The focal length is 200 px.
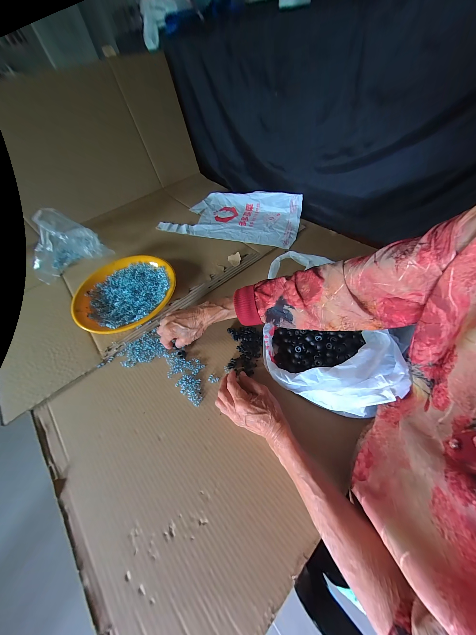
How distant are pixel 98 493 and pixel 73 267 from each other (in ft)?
1.951

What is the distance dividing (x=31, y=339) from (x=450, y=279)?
0.765 m

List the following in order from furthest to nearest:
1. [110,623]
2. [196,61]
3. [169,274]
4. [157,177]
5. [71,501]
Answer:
[157,177]
[196,61]
[169,274]
[71,501]
[110,623]

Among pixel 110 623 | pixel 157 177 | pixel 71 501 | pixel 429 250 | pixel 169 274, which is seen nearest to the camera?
pixel 429 250

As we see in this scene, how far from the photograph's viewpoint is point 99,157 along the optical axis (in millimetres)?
813

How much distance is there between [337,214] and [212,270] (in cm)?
41.4

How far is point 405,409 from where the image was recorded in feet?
0.860

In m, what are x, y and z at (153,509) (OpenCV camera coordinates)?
(-0.123, 0.280, 0.295)

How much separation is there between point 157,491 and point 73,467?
0.150 meters

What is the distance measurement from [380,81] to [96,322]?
79.0cm

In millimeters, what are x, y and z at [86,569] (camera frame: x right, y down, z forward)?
(-200, 335, 267)

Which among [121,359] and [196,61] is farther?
[196,61]

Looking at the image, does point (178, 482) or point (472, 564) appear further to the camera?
point (178, 482)

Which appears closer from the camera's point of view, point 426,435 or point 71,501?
point 426,435

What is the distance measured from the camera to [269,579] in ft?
0.820

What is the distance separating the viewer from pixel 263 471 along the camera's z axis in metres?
0.311

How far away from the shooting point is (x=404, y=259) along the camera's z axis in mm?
222

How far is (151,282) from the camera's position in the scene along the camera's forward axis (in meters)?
0.529

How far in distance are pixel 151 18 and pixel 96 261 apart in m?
0.915

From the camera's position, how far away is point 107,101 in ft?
2.143

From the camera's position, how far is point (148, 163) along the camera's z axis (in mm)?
836

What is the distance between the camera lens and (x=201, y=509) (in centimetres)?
29.2

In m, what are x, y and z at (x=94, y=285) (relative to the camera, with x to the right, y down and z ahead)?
(-0.376, -0.085, 0.527)
